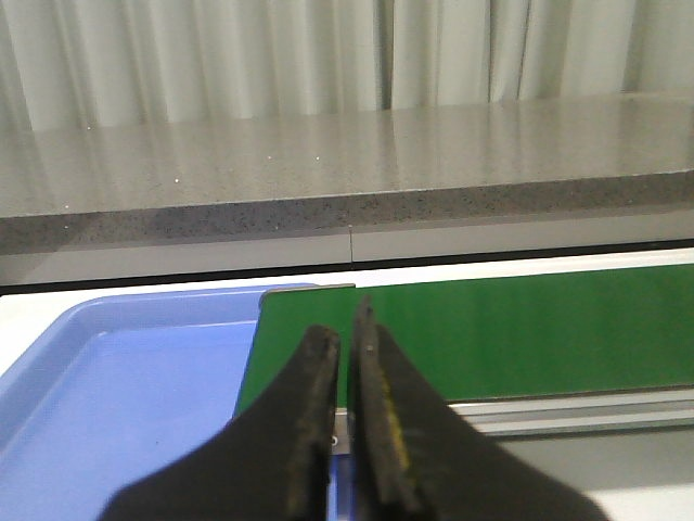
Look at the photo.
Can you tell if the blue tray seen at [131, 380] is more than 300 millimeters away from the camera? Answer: Yes.
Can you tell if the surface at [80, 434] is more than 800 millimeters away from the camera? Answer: No.
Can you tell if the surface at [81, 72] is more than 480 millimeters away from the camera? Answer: Yes.
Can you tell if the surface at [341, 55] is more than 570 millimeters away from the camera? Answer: Yes.
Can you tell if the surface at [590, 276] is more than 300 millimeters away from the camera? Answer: Yes.
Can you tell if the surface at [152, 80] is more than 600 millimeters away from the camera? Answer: Yes.
